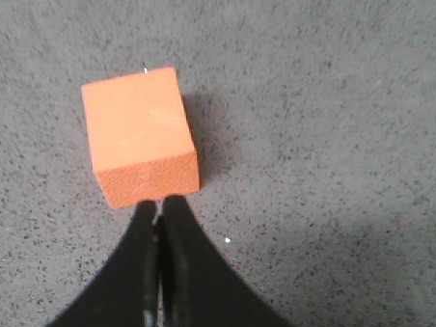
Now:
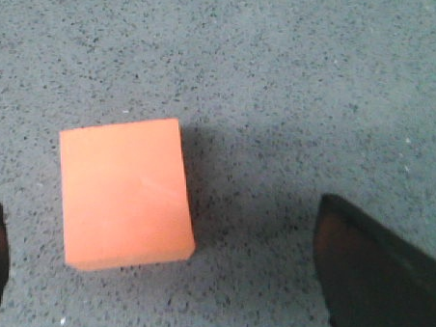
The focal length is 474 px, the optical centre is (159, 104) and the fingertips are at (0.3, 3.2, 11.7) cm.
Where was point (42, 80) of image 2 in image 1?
[67, 75]
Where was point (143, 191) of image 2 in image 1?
[150, 117]
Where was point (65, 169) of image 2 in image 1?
[87, 110]
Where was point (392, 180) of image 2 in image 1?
[368, 114]
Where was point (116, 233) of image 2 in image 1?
[131, 148]
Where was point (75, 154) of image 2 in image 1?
[95, 99]
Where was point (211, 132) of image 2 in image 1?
[209, 96]
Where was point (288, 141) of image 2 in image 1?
[275, 95]
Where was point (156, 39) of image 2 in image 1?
[157, 35]
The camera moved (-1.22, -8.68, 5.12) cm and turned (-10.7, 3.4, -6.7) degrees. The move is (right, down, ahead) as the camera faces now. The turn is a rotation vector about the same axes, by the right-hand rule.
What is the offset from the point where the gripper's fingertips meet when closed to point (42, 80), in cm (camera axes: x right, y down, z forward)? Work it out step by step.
Same point in image 1: (67, 75)
Lens distortion: small
Without the rotation = (67, 75) rotated by (10.7, -3.4, 6.7) degrees = (44, -30)
Parallax in y = -30 − 80 = -110 px
Pixels from centre = -30 − 104 = -134 px
Depth = (focal length × move down − pixels from centre × move ahead) / parallax = (474 × (-8.68) − (-134) × 5.12) / (-110) = (-4114.32 − (-686.08)) / (-110) = -3428.24 / (-110) = 31.2 cm
Right of the camera = (x − centre x) × depth / focal length = (42 − 159) × 31.2 / 474 = -7.7 cm
Down from the camera = (y − centre y) × depth / focal length = (80 − 104) × 31.2 / 474 = -1.6 cm
Offset = (right, down, depth) − fingertips = (-7.7, -1.6, 31.2) − (0.3, 3.2, 11.7) = (-8.0, -4.8, 19.5) cm
Is that point where the fingertips would close? no
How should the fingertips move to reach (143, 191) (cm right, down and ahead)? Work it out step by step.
Same point in image 1: (150, 117)
Lens distortion: small
Without the rotation = (150, 117) rotated by (10.7, -3.4, 6.7) degrees = (125, 25)
Parallax in y = 25 − 191 = -166 px
Pixels from centre = 25 − 104 = -79 px
Depth = (focal length × move down − pixels from centre × move ahead) / parallax = (474 × (-8.68) − (-79) × 5.12) / (-166) = (-4114.32 − (-404.48)) / (-166) = -3709.84 / (-166) = 22.3 cm
Right of the camera = (x − centre x) × depth / focal length = (143 − 159) × 22.3 / 474 = -0.8 cm
Down from the camera = (y − centre y) × depth / focal length = (191 − 104) × 22.3 / 474 = 4.1 cm
Offset = (right, down, depth) − fingertips = (-0.8, 4.1, 22.3) − (0.3, 3.2, 11.7) = (-1.1, 0.9, 10.6) cm
Is that point where the fingertips would close? no
